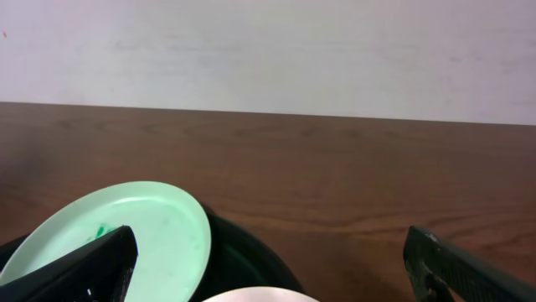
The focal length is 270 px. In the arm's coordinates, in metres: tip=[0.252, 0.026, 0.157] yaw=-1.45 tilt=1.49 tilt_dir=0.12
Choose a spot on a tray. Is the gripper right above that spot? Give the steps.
Tray: pixel (243, 251)
Spot straight below the gripper: below the picture
Offset right in the picture ~ -0.031 m
Offset up in the picture ~ 0.136 m
Picture right, in the arm's axes = (cos(yaw), sin(yaw)) = (cos(-1.45), sin(-1.45)) = (0.121, -0.993)
Picture up, in the arm's axes = (-sin(yaw), cos(yaw)) = (0.993, 0.121)
Move = offset right * picture right + offset up * picture up = -0.031 * (0.121, -0.993) + 0.136 * (0.993, 0.121) = (0.131, 0.047) m
Target = tip + move = (0.252, 0.026) + (0.131, 0.047) = (0.383, 0.073) m
Length of the move = sqrt(0.131**2 + 0.047**2) = 0.139 m
Lined up (within 0.02 m)? 0.139 >= 0.02, so no
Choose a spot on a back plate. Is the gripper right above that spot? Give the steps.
Back plate: pixel (151, 231)
Spot straight below the gripper: below the picture
Offset right in the picture ~ -0.134 m
Offset up in the picture ~ 0.152 m
Picture right, in the arm's axes = (cos(yaw), sin(yaw)) = (cos(-1.45), sin(-1.45)) = (0.121, -0.993)
Picture up, in the arm's axes = (-sin(yaw), cos(yaw)) = (0.993, 0.121)
Move = offset right * picture right + offset up * picture up = -0.134 * (0.121, -0.993) + 0.152 * (0.993, 0.121) = (0.135, 0.151) m
Target = tip + move = (0.252, 0.026) + (0.135, 0.151) = (0.387, 0.177) m
Length of the move = sqrt(0.135**2 + 0.151**2) = 0.203 m
Lined up (within 0.02 m)? 0.203 >= 0.02, so no
